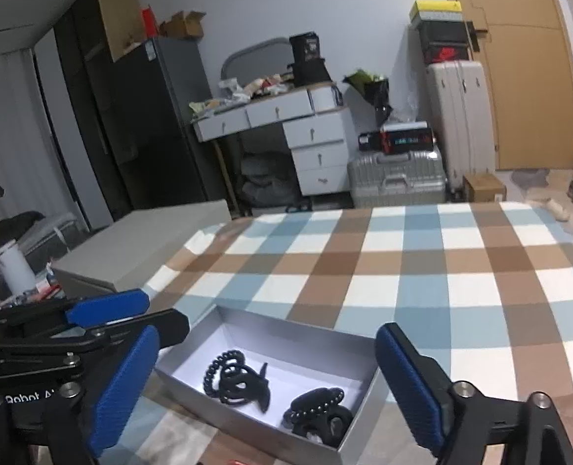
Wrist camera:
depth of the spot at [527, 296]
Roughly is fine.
about 0.3 meters
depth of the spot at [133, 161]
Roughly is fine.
about 2.2 meters
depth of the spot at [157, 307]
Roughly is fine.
about 0.4 meters
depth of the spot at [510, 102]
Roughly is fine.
about 1.5 meters
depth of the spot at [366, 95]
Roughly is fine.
about 1.7 meters
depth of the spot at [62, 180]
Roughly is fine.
about 2.6 meters
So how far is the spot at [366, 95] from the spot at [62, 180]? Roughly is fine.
about 3.1 meters
